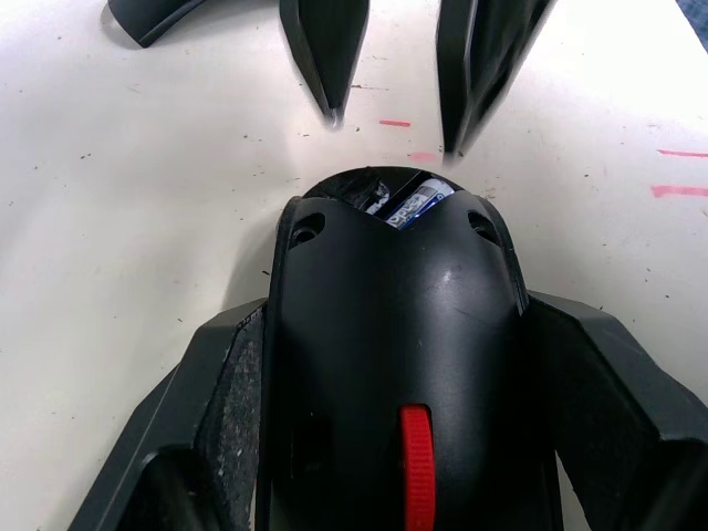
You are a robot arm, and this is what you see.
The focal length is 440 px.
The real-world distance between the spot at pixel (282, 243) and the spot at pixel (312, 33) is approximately 0.051 metres.
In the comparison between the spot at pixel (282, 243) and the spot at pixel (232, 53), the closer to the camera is the spot at pixel (282, 243).
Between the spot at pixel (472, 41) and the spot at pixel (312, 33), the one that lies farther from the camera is the spot at pixel (312, 33).
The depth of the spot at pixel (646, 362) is 0.063 metres.
